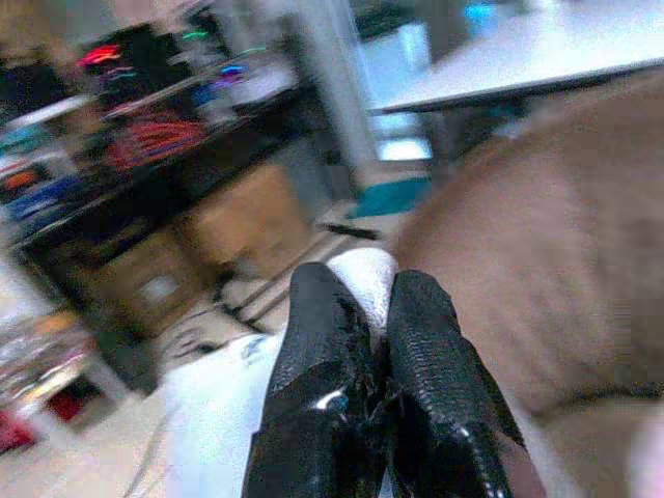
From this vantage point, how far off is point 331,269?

0.092 m.

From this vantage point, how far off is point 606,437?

0.496 m.

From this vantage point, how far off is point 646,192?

0.477 m.

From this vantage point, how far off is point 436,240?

0.521 m.

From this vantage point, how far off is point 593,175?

0.502 m.

